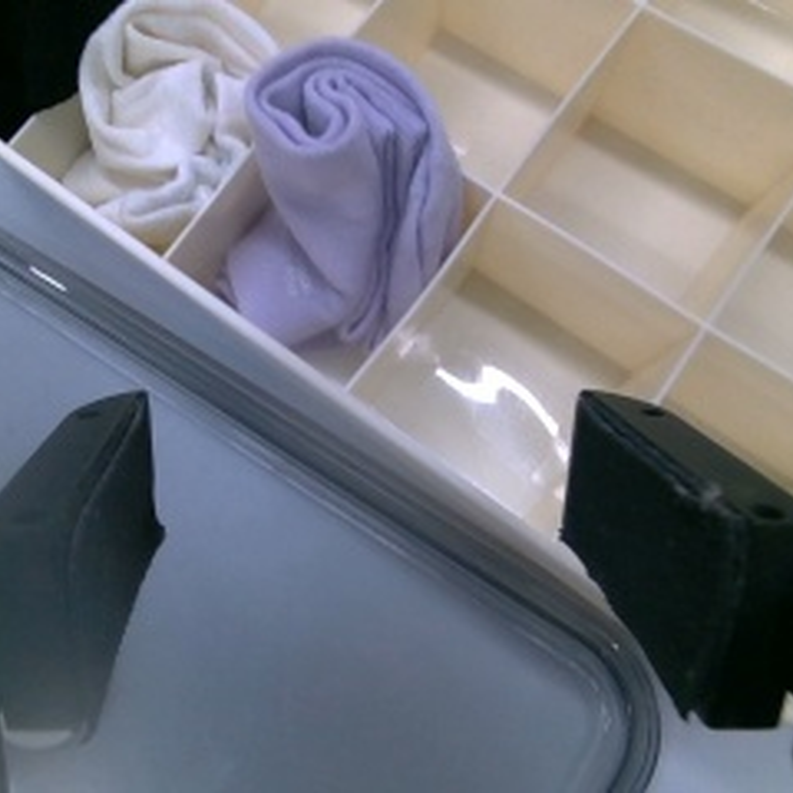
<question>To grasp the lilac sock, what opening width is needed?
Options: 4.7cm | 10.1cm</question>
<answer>4.7cm</answer>
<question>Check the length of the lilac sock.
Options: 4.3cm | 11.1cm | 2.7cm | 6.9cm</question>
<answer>6.9cm</answer>
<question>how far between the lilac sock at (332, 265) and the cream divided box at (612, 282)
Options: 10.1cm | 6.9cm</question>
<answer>6.9cm</answer>
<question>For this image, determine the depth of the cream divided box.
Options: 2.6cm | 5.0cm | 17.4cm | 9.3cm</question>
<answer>17.4cm</answer>
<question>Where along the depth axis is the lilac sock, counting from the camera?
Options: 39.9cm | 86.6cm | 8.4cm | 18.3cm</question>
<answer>18.3cm</answer>
